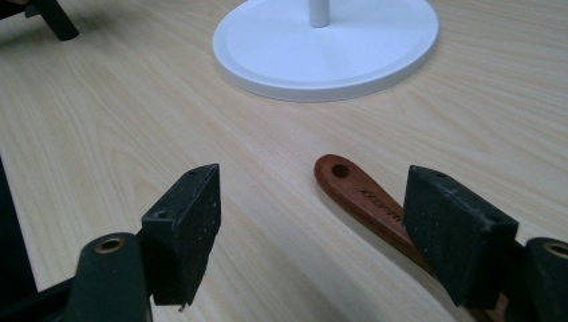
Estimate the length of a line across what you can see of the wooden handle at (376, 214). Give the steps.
Physical span ~ 1.9 cm
Edges: (366, 226), (391, 198)
Apparent span = sqrt((391 - 366)**2 + (226 - 198)**2) = 38 px
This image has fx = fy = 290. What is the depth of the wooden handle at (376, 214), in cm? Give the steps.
Distance from the camera = focal length * physical span / apparent span = 290 * 1.9 / 38 = 14.5 cm
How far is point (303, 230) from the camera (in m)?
0.16
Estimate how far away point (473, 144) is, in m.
0.18
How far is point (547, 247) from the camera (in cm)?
6.0
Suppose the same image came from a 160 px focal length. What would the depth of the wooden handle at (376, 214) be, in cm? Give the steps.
Distance from the camera = focal length * physical span / apparent span = 160 * 1.9 / 38 = 8.0 cm
